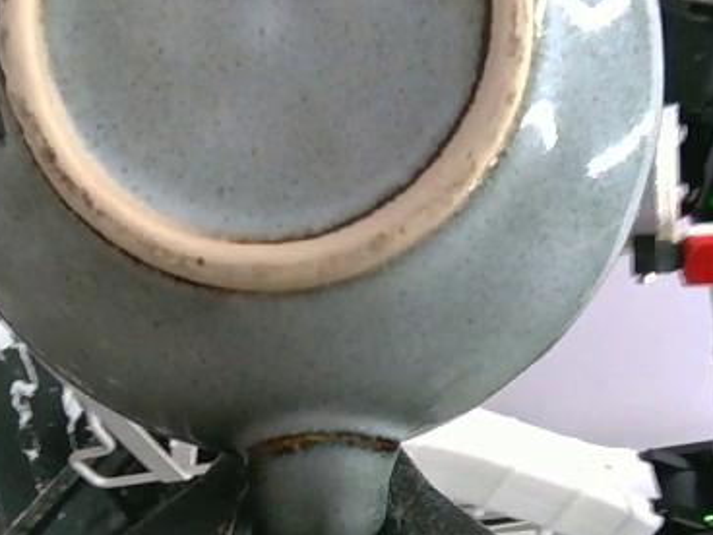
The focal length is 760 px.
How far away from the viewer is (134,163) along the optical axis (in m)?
0.081

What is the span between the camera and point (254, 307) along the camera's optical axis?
0.083 metres

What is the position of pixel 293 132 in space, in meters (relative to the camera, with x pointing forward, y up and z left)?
(0.082, 0.014, 0.007)

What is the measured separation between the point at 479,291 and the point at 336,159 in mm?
22

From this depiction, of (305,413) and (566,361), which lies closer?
(305,413)

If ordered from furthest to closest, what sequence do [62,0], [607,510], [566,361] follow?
[566,361], [607,510], [62,0]

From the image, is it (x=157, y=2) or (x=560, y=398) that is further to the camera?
(x=560, y=398)

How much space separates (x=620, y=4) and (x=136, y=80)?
56 mm

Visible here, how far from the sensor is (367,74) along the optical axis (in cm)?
8.2

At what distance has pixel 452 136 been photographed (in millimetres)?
82

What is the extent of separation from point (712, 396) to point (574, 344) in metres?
0.147

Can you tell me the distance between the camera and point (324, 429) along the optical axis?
93mm

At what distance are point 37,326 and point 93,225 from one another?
1.9 centimetres

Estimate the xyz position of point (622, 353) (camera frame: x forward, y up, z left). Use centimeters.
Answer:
(75.9, -8.7, -26.5)

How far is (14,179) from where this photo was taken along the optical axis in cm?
8.3

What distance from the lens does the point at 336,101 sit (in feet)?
0.269

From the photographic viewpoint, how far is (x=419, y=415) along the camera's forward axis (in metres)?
0.095

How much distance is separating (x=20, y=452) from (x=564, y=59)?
0.346m

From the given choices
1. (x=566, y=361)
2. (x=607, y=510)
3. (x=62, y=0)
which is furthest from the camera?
(x=566, y=361)

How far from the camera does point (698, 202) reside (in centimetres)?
36.7

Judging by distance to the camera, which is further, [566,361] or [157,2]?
[566,361]

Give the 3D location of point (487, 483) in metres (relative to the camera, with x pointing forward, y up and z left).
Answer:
(0.462, -0.133, -0.081)

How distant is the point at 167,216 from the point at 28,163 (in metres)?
0.016
